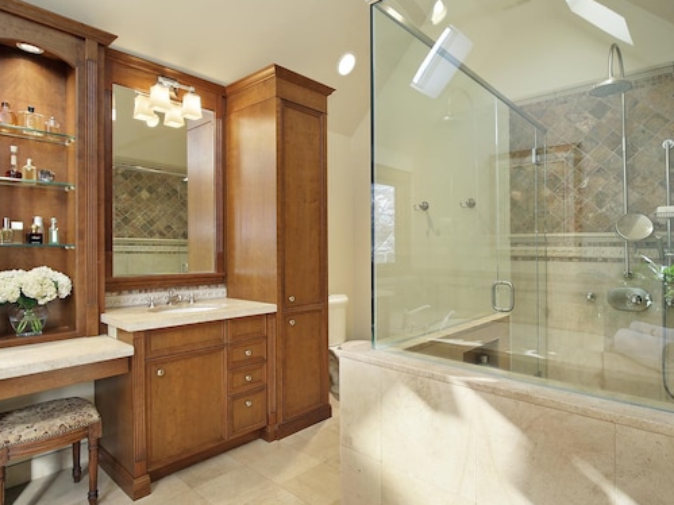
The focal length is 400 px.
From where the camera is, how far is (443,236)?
218 cm

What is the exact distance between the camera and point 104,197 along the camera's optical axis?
8.50 ft

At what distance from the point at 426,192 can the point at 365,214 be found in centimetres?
222

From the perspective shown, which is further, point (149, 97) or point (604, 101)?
point (149, 97)

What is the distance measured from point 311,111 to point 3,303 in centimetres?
220

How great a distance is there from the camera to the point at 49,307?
93.7 inches

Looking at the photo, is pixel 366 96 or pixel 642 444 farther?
pixel 366 96

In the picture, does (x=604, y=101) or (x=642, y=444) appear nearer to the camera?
(x=642, y=444)

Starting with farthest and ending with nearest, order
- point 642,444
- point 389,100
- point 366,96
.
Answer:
point 366,96
point 389,100
point 642,444

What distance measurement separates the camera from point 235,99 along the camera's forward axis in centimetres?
308

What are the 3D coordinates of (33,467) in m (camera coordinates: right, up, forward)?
(-1.70, -1.21, 2.32)

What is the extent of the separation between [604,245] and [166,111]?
2.84 meters

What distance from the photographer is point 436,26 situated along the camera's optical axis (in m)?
2.05

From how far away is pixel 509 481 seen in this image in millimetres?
1163

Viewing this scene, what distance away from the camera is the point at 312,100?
3015 millimetres

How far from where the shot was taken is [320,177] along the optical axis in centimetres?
309

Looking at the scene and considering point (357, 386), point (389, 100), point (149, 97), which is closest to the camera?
point (357, 386)

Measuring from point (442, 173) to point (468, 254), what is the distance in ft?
1.56

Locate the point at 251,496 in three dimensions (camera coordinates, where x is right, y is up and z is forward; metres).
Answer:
(-0.44, -1.28, 2.12)

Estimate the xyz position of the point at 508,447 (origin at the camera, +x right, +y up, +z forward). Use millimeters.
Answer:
(507, -575, 1170)

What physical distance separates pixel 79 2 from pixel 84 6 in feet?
0.10

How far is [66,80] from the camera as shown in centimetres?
243

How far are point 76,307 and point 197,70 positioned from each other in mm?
1794
